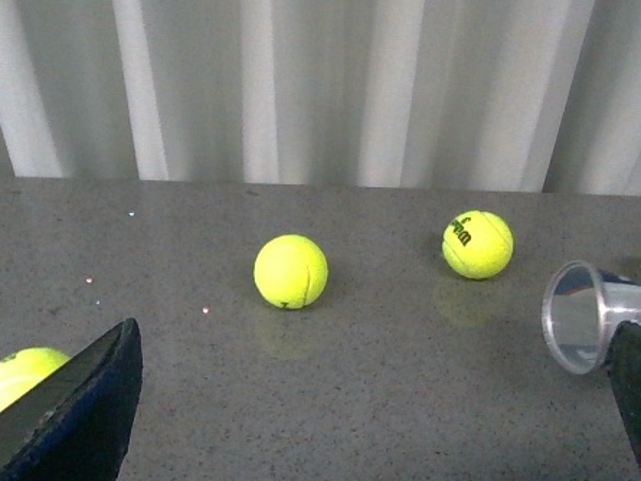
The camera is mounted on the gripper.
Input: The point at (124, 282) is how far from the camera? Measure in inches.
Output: The point at (124, 282) sits about 21.7 inches away.
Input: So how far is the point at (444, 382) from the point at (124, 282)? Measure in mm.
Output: Best guess: 309 millimetres.
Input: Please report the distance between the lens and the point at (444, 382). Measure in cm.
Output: Looks like 46.7 centimetres.
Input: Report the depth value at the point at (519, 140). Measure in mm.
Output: 705 millimetres or so.
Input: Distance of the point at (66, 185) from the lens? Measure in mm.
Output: I'd estimate 709 millimetres.
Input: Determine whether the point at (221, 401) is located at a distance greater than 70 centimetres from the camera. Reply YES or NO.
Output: NO.
